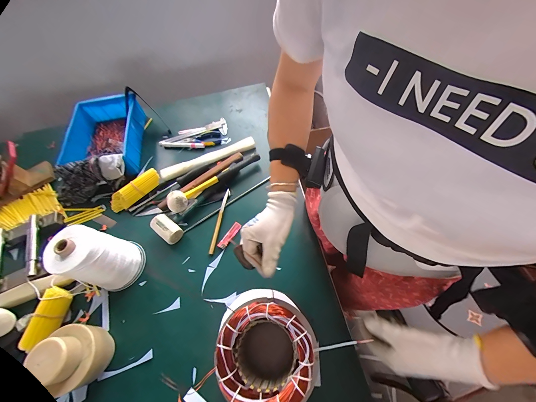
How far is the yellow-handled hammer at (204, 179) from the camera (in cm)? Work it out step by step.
Edge pixels: (159, 208), (241, 154)
Physical size across the line of sight ≈ 27.9 cm
Size in the image = sqrt((241 - 159)^2 + (208 - 154)^2) = 98 px
Focal length ≈ 230 px
Depth = focal length * physical size / size in the image = 230 * 27.9 / 98 = 65.5 cm
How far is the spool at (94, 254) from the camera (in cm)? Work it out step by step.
Edge pixels: (47, 242), (143, 271)
Physical size across the line of sight ≈ 22.1 cm
Size in the image = sqrt((143 - 47)^2 + (271 - 242)^2) = 100 px
Depth = focal length * physical size / size in the image = 230 * 22.1 / 100 = 50.8 cm
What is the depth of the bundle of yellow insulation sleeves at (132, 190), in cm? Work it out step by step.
Edge pixels: (110, 208), (158, 174)
Physical size across the line of sight ≈ 16.9 cm
Size in the image = sqrt((158 - 110)^2 + (208 - 174)^2) = 59 px
Depth = focal length * physical size / size in the image = 230 * 16.9 / 59 = 65.9 cm
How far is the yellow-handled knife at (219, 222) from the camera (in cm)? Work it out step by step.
Edge pixels: (228, 189), (210, 255)
Physical size across the line of sight ≈ 18.5 cm
Size in the image = sqrt((228 - 210)^2 + (255 - 189)^2) = 68 px
Depth = focal length * physical size / size in the image = 230 * 18.5 / 68 = 62.6 cm
